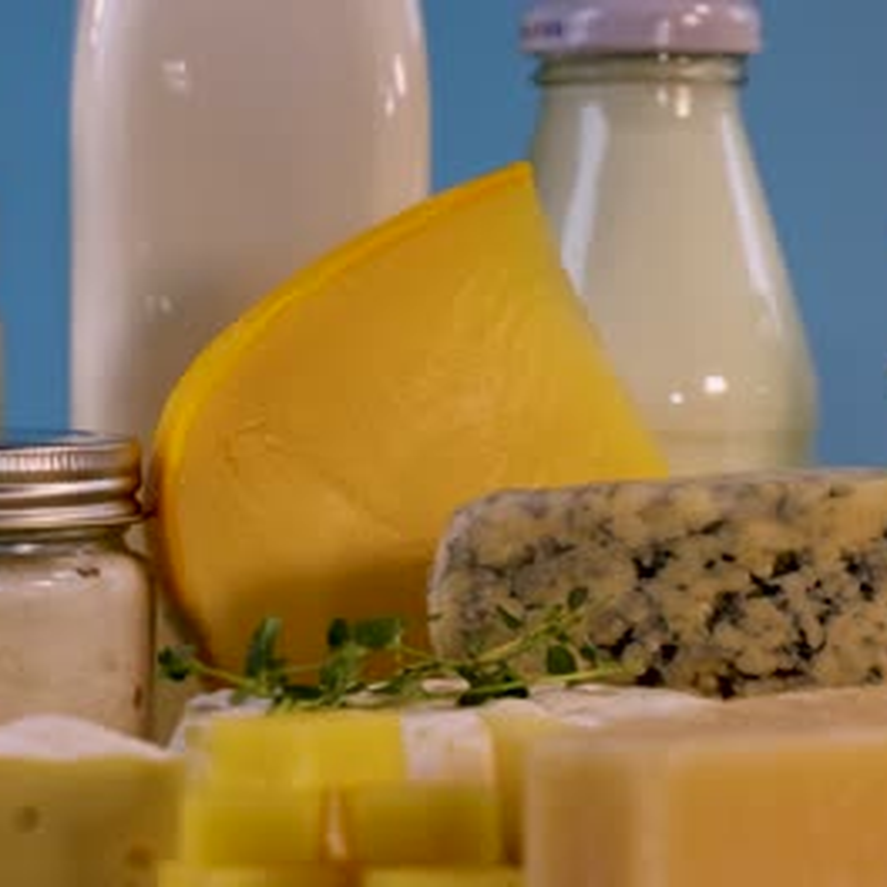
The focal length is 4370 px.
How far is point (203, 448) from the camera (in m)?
0.983
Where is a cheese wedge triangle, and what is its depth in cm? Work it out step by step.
Location: (381, 421)
Endpoints: (166, 582), (562, 273)
Apparent size = √((562 - 166)² + (582 - 273)²) = 502 px
Actual size ≈ 11.5 cm
Depth = focal length × actual size / apparent size = 4370 × 11.5 / 502 = 100.1 cm
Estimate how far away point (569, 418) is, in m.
1.019
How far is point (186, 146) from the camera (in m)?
1.050
